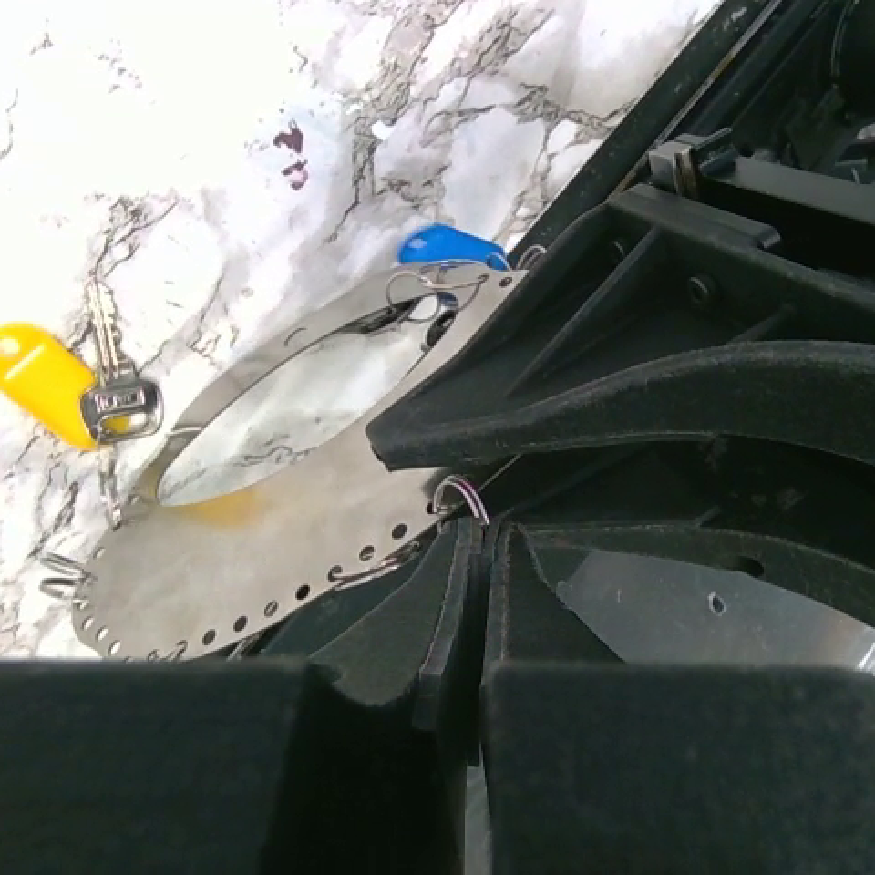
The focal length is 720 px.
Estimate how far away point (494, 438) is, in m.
0.148
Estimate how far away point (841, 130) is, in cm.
38.2
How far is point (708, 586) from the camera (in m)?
0.473
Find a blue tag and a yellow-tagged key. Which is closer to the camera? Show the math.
Blue tag: at (438, 241), depth ≈ 27.6 cm
Yellow-tagged key: at (26, 363), depth ≈ 21.9 cm
Depths: 21.9 < 27.6
Closer: yellow-tagged key
